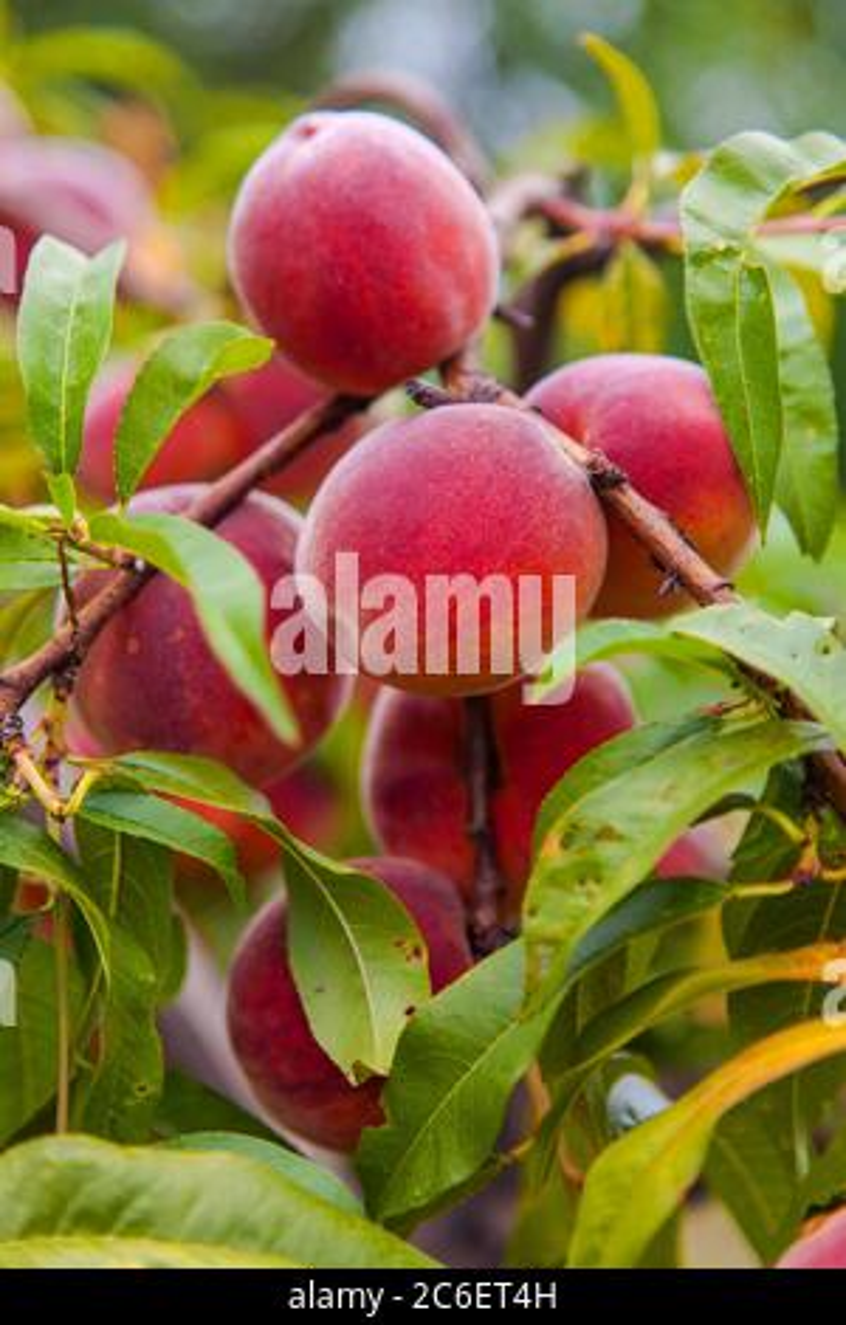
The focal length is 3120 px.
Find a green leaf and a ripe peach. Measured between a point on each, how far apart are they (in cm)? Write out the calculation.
Green leaf: at (322, 926), depth ≈ 71.0 cm
Ripe peach: at (455, 548), depth ≈ 69.8 cm
Offset across the image ≈ 9.1 cm
Depth offset = 71.0 - 69.8 = 1.2 cm
Total distance = √(offset across the image² + depth offset²) = √(9.1² + 1.2²) = 9.2 cm
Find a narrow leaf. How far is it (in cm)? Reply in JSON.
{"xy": [63, 342], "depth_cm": 70.0}
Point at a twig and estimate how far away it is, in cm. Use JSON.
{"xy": [483, 824], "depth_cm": 79.4}
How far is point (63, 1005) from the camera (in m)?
0.695
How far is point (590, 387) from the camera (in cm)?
75.5
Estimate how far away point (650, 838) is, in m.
0.615
